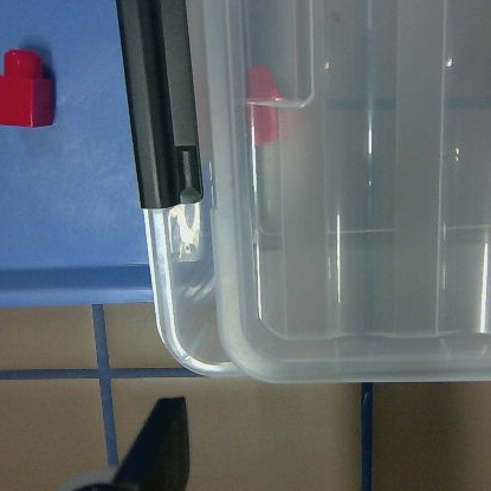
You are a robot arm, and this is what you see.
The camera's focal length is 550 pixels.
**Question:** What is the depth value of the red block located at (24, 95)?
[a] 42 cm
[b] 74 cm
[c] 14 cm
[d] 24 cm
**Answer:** [a]

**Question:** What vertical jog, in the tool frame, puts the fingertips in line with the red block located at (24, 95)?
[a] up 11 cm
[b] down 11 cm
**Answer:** [a]

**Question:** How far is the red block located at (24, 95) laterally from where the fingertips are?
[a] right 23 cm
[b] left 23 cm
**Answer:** [b]

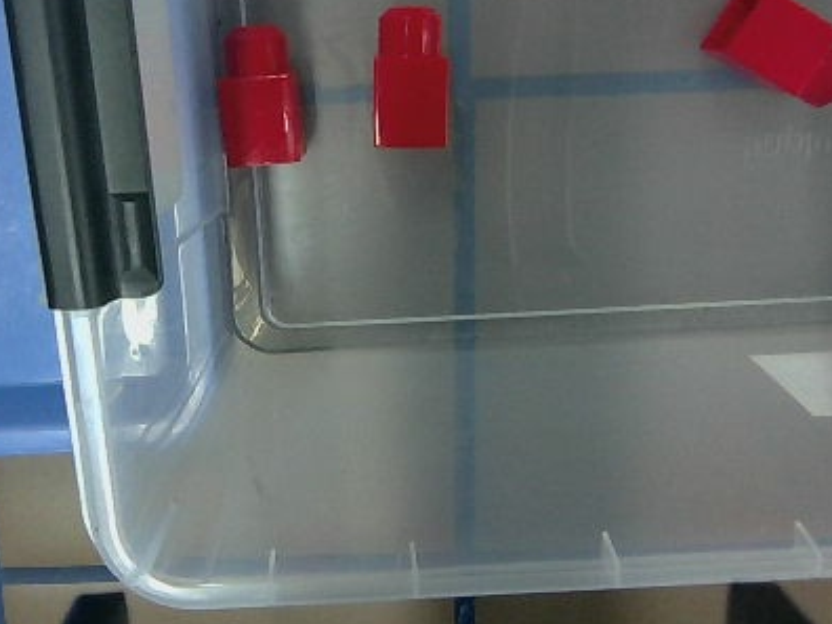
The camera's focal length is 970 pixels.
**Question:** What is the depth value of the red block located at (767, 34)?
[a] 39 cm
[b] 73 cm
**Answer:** [a]

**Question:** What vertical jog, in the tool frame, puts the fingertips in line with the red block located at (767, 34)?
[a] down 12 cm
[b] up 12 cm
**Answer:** [b]

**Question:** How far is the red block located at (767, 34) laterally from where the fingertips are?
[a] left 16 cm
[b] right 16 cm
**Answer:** [b]

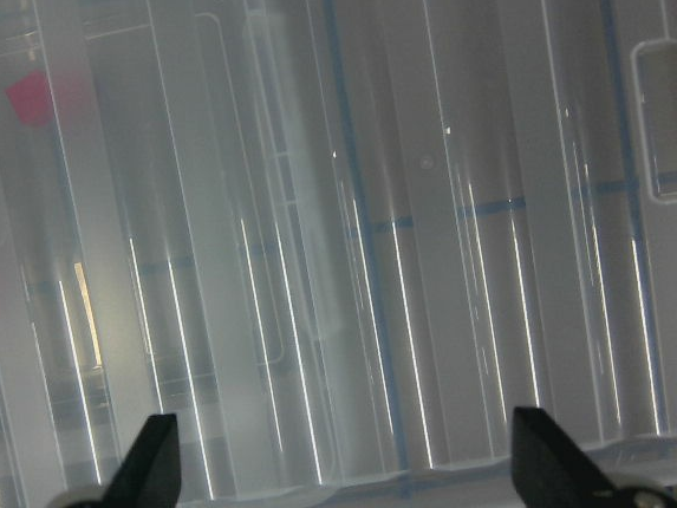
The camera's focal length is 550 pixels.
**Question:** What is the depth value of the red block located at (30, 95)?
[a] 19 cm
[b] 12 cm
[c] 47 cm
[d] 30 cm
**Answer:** [c]

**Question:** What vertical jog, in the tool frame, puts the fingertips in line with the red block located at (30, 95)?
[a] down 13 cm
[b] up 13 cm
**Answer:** [b]

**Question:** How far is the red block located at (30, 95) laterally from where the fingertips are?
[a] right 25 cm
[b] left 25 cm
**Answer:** [b]

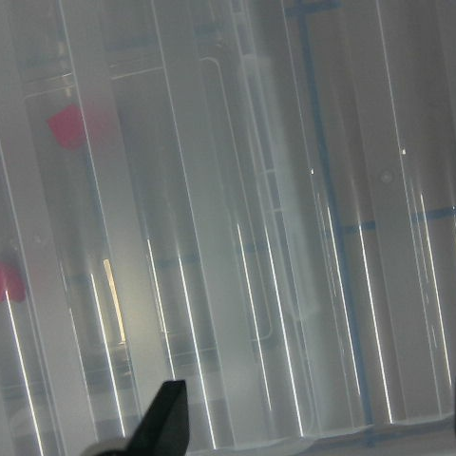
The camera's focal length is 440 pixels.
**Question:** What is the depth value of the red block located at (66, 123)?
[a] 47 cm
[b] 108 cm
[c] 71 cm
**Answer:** [a]

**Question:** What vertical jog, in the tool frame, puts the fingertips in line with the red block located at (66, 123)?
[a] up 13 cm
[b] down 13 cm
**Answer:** [a]

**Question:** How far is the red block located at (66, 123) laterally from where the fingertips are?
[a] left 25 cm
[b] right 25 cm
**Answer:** [a]

